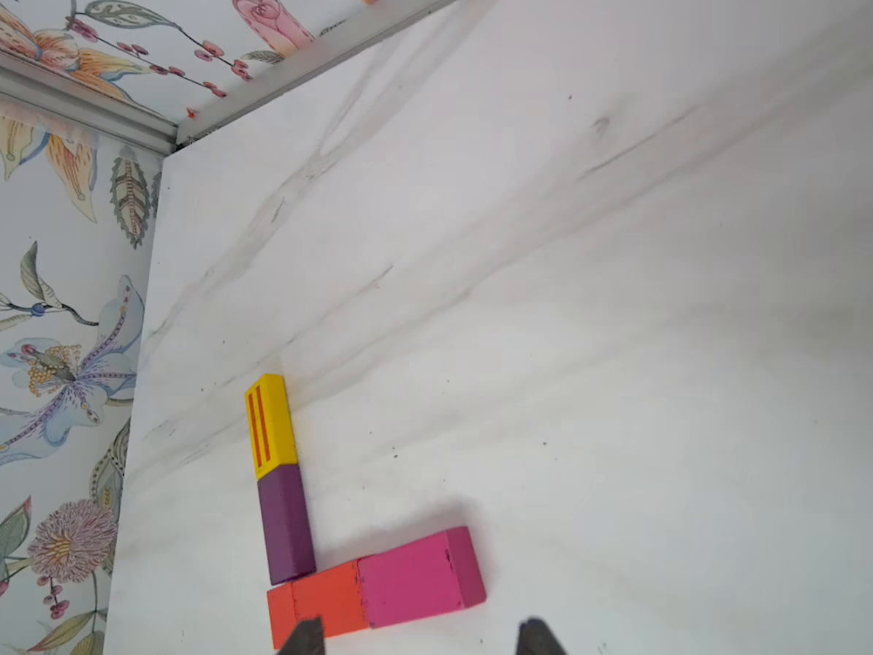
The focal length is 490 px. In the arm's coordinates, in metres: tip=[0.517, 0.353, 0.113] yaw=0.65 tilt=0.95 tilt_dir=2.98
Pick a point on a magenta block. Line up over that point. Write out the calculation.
Magenta block: at (420, 580)
Going straight down, the gripper lands at: (620, 574)
Gap right in the image ≈ -0.079 m
Gap up in the image ≈ -0.011 m
Image right, in the arm's axes = (cos(yaw), sin(yaw)) = (cos(0.65), sin(0.65)) = (0.796, 0.605)
Image up, in the arm's axes = (-sin(yaw), cos(yaw)) = (-0.605, 0.796)
Move = gap right × image right + gap up × image up = -0.079 × (0.796, 0.605) + (-0.011) × (-0.605, 0.796) = (-0.056, -0.057) m
Goal = tip + move = (0.517, 0.353) + (-0.056, -0.057) = (0.461, 0.296) m
Distance to move = √((-0.056)² + (-0.057)²) = 0.080 m
Lined up to begin with (within 0.02 m)? 0.080 ≥ 0.02, so no
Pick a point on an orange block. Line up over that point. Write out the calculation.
Orange block: at (323, 596)
Going straight down, the gripper lands at: (620, 574)
Gap right in the image ≈ -0.147 m
Gap up in the image ≈ -0.029 m
Image right, in the arm's axes = (cos(yaw), sin(yaw)) = (cos(0.65), sin(0.65)) = (0.796, 0.605)
Image up, in the arm's axes = (-sin(yaw), cos(yaw)) = (-0.605, 0.796)
Move = gap right × image right + gap up × image up = -0.147 × (0.796, 0.605) + (-0.029) × (-0.605, 0.796) = (-0.099, -0.112) m
Goal = tip + move = (0.517, 0.353) + (-0.099, -0.112) = (0.418, 0.241) m
Distance to move = √((-0.099)² + (-0.112)²) = 0.149 m
Lined up to begin with (within 0.02 m)? 0.149 ≥ 0.02, so no
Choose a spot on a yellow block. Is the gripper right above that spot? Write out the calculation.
Yellow block: at (269, 413)
Going straight down, the gripper lands at: (620, 574)
Gap right in the image ≈ -0.205 m
Gap up in the image ≈ 0.061 m
Image right, in the arm's axes = (cos(yaw), sin(yaw)) = (cos(0.65), sin(0.65)) = (0.796, 0.605)
Image up, in the arm's axes = (-sin(yaw), cos(yaw)) = (-0.605, 0.796)
Move = gap right × image right + gap up × image up = -0.205 × (0.796, 0.605) + 0.061 × (-0.605, 0.796) = (-0.200, -0.075) m
Goal = tip + move = (0.517, 0.353) + (-0.200, -0.075) = (0.317, 0.278) m
Distance to move = √((-0.200)² + (-0.075)²) = 0.214 m
Lined up (within 0.02 m)? 0.214 ≥ 0.02, so no
